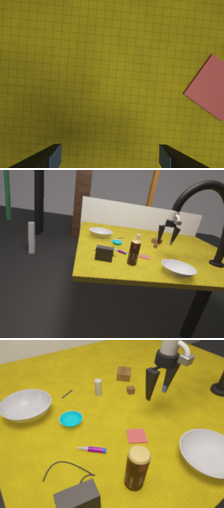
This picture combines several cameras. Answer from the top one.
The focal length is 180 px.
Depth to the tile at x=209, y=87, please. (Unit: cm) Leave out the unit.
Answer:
22.5
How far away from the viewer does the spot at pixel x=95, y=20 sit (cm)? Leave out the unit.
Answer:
22.1
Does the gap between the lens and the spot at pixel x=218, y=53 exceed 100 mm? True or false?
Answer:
True
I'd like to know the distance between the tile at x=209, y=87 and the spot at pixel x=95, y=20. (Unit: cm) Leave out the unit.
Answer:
16.8
